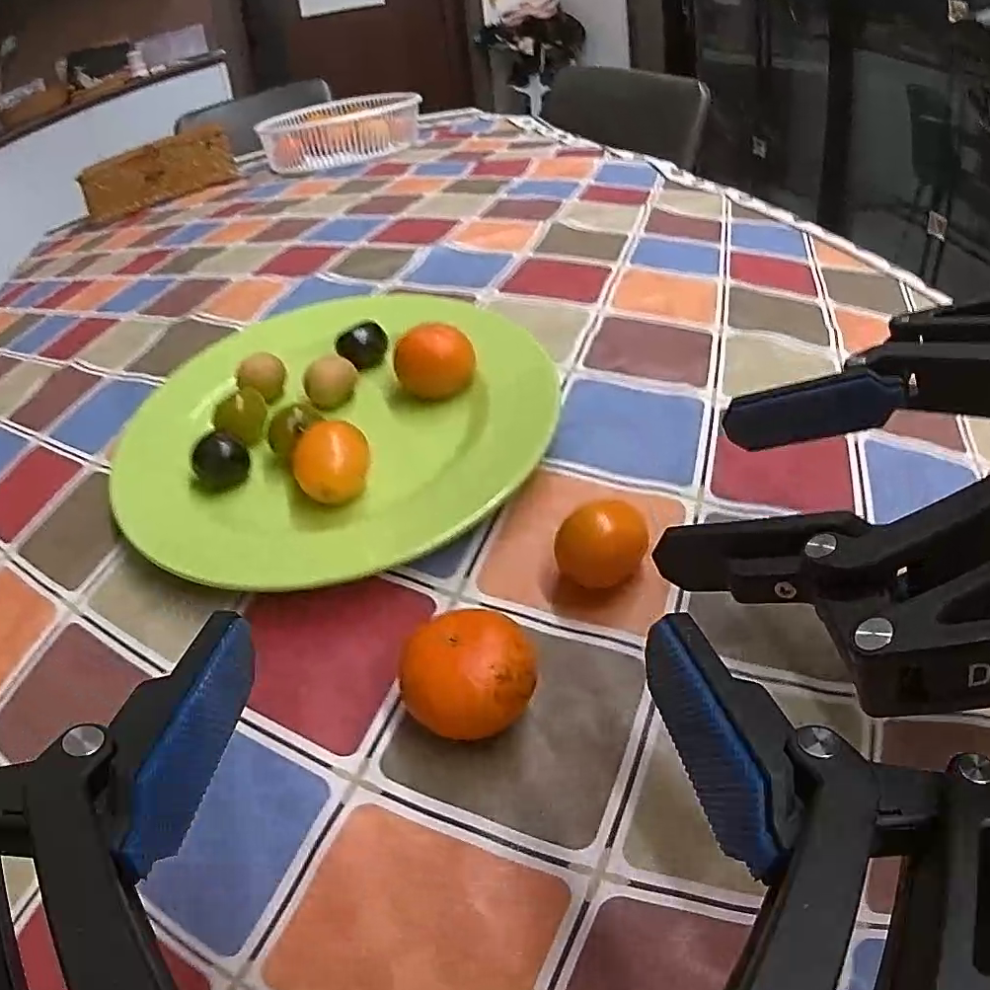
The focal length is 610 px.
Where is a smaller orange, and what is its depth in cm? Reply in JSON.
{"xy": [602, 544], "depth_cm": 19.6}
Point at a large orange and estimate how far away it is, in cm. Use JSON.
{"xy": [470, 673], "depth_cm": 15.6}
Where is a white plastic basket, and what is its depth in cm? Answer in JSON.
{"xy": [355, 129], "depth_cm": 78.9}
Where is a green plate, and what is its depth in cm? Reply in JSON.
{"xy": [443, 463], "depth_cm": 26.2}
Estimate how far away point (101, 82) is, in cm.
144.6
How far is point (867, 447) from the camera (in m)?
0.246
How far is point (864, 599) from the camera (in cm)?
9.1
